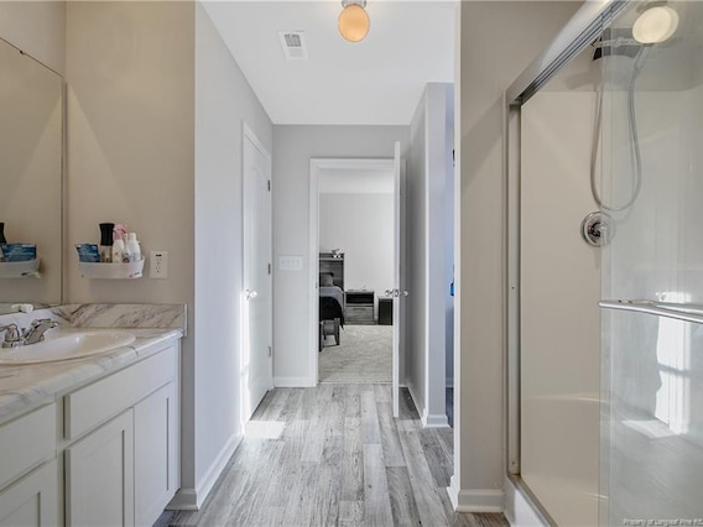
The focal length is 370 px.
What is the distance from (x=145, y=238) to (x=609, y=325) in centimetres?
196

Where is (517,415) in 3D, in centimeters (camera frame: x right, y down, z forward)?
(77, 70, 170)

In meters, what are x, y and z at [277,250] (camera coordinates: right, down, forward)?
(-0.68, -0.12, 3.47)

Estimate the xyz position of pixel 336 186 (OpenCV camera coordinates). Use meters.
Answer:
(-0.29, -1.47, 7.08)

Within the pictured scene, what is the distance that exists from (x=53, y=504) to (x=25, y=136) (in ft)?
4.67

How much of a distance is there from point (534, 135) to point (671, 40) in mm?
574

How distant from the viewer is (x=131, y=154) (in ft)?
5.79

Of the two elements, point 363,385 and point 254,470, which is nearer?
point 254,470

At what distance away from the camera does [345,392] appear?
132 inches

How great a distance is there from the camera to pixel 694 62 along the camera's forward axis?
1235 millimetres

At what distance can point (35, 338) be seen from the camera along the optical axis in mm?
1408

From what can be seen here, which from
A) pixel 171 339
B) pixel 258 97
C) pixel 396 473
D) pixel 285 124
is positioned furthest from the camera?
pixel 285 124

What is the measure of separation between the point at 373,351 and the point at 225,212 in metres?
3.19

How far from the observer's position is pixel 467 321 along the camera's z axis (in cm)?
177

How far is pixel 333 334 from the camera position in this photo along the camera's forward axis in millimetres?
5566

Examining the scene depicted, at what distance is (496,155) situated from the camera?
176cm

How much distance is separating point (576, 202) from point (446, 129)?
1283 mm

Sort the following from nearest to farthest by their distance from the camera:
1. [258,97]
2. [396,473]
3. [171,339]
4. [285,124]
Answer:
[171,339], [396,473], [258,97], [285,124]

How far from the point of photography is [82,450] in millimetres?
1150

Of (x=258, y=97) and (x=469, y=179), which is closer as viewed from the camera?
(x=469, y=179)

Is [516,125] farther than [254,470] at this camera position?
No

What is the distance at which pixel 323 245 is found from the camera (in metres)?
7.79

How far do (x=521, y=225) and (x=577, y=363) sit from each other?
0.75 m
